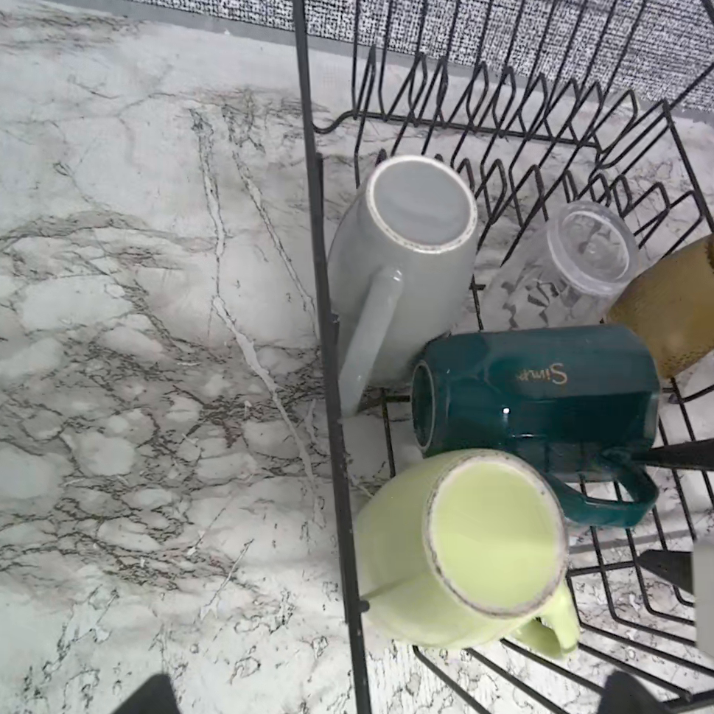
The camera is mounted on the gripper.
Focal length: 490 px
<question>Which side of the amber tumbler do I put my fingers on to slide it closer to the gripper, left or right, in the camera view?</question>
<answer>right</answer>
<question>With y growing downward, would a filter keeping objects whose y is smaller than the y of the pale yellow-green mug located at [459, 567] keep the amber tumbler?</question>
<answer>yes</answer>
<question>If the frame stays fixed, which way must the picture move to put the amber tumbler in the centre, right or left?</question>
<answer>left</answer>
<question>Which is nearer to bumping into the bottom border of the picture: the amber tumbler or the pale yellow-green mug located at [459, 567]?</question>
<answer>the pale yellow-green mug</answer>
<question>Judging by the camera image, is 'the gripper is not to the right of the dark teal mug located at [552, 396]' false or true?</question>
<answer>true</answer>
